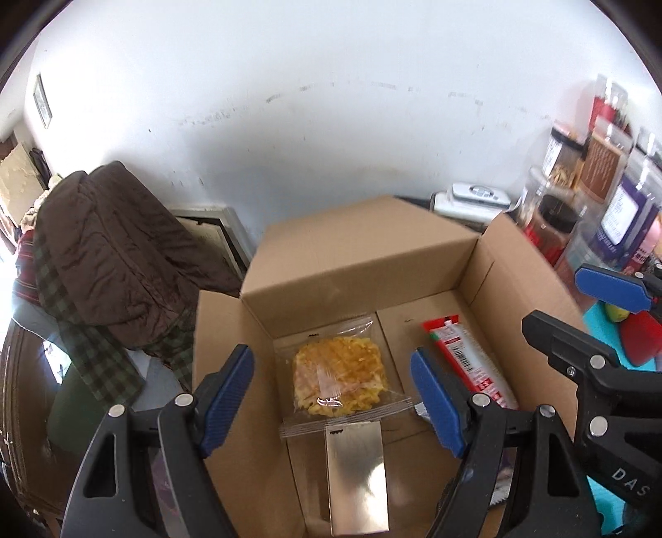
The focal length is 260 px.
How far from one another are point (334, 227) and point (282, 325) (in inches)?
5.54

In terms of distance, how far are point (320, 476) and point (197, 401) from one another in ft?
0.563

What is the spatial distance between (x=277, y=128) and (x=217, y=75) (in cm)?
17.6

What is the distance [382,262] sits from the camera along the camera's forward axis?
0.213 m

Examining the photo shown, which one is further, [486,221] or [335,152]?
[335,152]

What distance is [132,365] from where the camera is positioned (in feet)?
1.400

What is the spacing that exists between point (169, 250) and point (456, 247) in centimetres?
61.8

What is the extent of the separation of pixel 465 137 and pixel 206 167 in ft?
1.869

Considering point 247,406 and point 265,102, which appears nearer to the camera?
point 247,406

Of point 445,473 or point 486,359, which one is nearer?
point 445,473

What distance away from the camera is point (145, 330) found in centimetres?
46.0

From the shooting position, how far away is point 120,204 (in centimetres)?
41.3

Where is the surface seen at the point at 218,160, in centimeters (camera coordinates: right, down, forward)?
(-26.3, -28.1, 51.0)

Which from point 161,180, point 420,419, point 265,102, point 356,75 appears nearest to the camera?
point 420,419

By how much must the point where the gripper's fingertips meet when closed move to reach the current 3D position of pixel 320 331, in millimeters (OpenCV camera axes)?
(-11, 20, 136)

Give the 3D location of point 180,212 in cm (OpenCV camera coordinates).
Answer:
(-48.6, -21.7, 70.1)

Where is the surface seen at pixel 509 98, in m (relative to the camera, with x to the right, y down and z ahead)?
(0.251, -0.253, 0.217)

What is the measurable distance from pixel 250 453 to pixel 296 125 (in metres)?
0.465

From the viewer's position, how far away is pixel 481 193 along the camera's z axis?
12.74 inches

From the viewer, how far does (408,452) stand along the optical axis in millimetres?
178

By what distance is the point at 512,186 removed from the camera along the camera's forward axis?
1.049 ft

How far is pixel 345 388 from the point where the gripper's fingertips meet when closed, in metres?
0.076

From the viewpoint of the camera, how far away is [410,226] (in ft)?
0.854

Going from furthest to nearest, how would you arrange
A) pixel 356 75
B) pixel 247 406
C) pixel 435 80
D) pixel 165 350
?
pixel 165 350 → pixel 356 75 → pixel 435 80 → pixel 247 406

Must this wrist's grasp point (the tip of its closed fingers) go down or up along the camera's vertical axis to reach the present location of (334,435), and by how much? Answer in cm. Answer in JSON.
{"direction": "down", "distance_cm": 8.4}

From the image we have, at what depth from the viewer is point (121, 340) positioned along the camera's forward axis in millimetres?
403

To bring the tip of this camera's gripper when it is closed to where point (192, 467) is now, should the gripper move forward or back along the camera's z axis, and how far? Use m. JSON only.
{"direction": "back", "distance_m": 0.088}
